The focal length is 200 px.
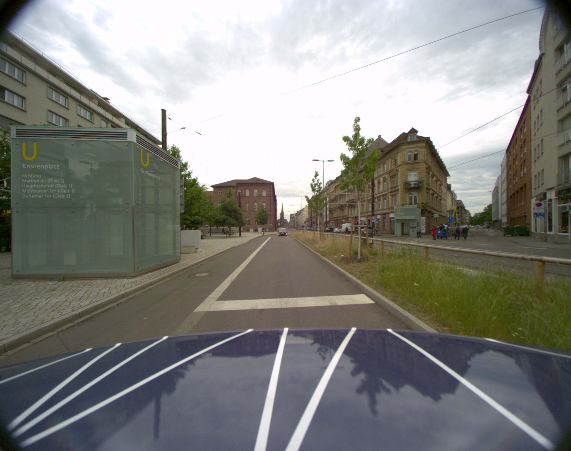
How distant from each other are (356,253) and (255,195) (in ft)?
203

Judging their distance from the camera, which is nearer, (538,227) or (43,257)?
(43,257)

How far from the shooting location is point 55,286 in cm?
569

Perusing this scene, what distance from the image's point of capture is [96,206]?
18.9 feet

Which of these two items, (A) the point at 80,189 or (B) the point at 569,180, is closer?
(A) the point at 80,189

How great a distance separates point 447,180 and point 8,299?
2926 inches

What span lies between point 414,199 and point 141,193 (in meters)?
37.3

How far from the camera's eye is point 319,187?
16.9 metres

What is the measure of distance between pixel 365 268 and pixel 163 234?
7372 millimetres

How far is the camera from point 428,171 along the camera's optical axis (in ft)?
109

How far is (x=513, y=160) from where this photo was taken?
3660cm

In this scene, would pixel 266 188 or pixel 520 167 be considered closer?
pixel 520 167

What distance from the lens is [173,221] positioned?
8182mm

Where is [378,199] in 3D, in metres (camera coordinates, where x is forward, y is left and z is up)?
(42.29, -19.32, 5.92)

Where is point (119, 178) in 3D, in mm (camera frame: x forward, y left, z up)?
(5765, 4816, 1411)

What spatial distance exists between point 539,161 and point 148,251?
34.1m

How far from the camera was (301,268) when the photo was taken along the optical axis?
26.5 feet

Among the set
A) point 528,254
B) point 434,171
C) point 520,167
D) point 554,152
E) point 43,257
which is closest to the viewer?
point 43,257

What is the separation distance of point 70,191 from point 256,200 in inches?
2481

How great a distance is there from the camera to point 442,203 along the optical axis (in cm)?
4911

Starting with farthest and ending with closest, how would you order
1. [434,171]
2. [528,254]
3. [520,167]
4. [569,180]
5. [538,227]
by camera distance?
[434,171]
[520,167]
[538,227]
[569,180]
[528,254]

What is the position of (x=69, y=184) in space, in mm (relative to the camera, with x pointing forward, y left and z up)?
(5718, 6178, 1229)

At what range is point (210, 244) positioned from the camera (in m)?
19.3
